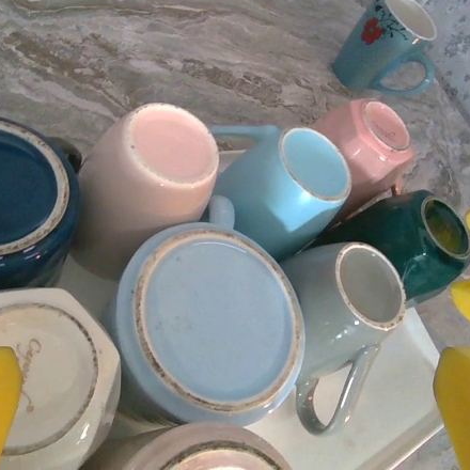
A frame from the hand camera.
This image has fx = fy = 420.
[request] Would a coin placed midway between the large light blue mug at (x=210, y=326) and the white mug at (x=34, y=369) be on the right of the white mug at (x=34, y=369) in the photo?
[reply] yes
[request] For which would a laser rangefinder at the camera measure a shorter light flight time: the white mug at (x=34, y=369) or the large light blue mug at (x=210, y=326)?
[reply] the white mug
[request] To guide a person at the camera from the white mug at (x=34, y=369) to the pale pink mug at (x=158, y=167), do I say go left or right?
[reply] right
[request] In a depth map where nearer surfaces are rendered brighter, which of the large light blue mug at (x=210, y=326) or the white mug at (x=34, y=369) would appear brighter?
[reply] the white mug
